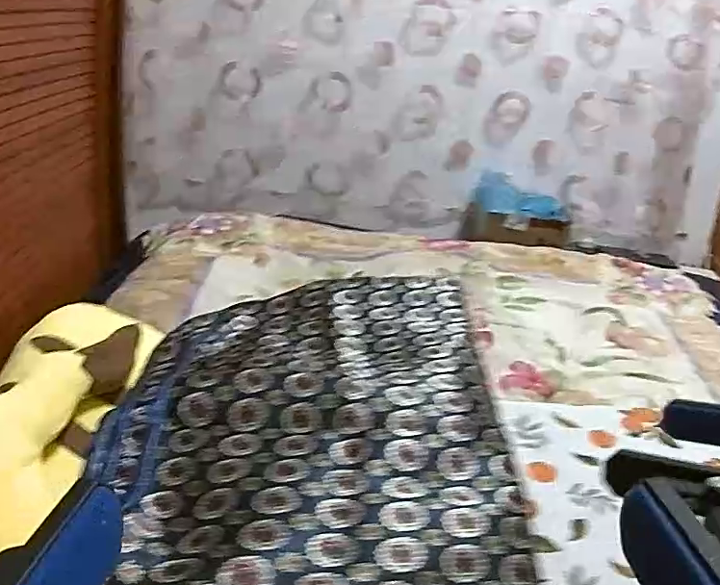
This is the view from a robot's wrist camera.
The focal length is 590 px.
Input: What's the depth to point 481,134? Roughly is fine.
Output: That's 199cm.
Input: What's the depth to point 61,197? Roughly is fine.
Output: That's 94cm.
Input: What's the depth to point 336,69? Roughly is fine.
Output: That's 191cm.
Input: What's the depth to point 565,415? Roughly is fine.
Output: That's 40cm.
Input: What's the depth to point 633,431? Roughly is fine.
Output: That's 39cm.
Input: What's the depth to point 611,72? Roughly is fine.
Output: That's 187cm.
